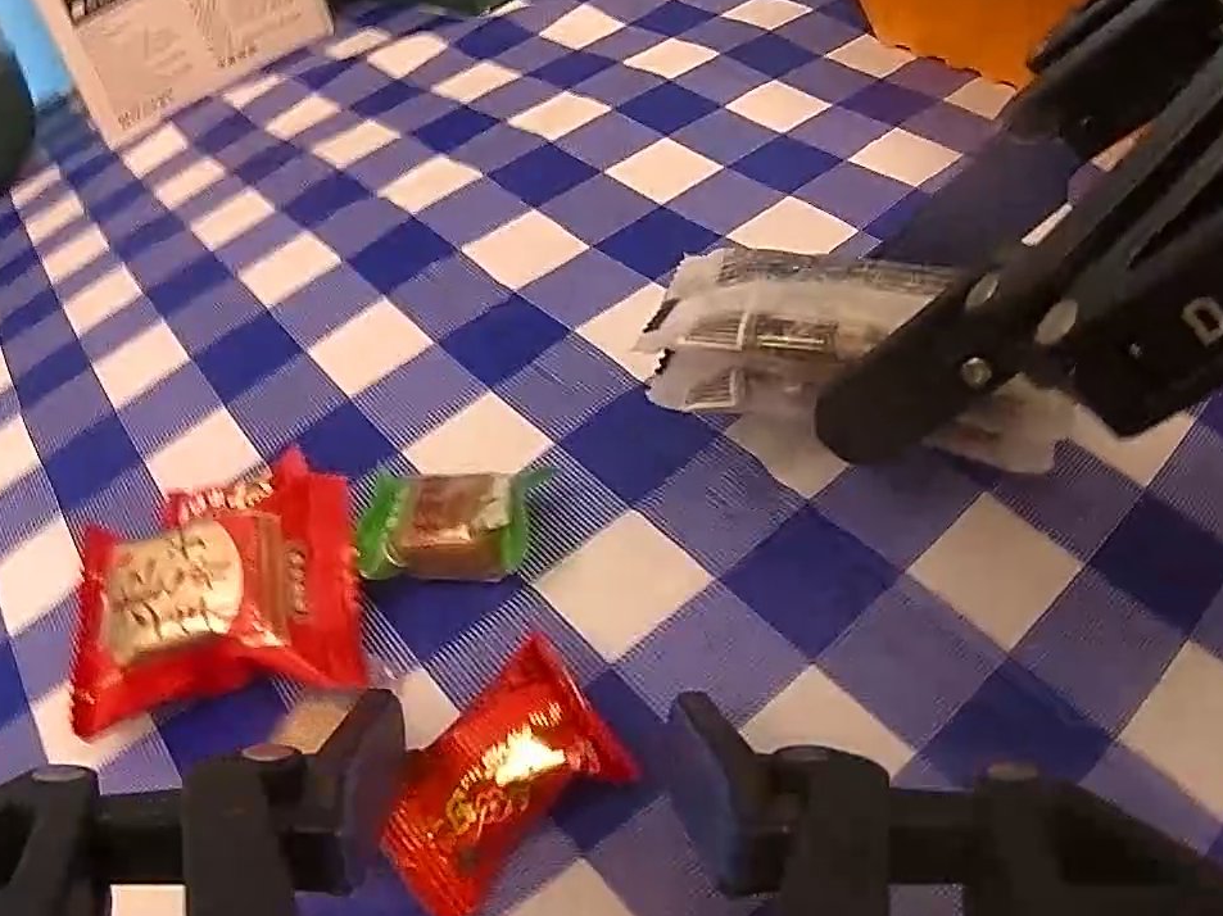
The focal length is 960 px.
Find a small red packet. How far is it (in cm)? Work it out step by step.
Position in the image: (530, 734)
Opposite edges: (394, 864), (589, 702)
Span in the image = √((589 - 394)² + (864 - 702)²) = 254 px
Actual span ≈ 4.4 cm
Depth = focal length · actual span / span in the image = 960 · 4.4 / 254 = 16.6 cm
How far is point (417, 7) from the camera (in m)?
0.437
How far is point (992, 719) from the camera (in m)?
0.157
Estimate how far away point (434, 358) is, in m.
0.254
